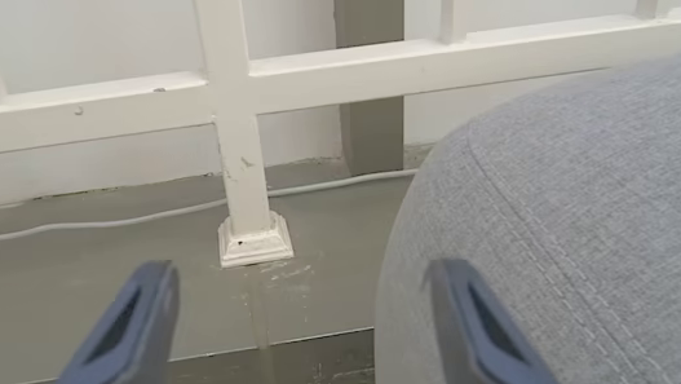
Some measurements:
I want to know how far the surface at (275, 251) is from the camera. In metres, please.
0.625 m
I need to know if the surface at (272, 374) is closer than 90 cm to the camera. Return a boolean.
true
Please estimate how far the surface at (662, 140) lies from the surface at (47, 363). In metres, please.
0.484 m
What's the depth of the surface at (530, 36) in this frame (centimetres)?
58.9 cm
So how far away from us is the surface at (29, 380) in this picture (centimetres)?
49.3 cm
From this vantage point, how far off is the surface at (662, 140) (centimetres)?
22.6 cm
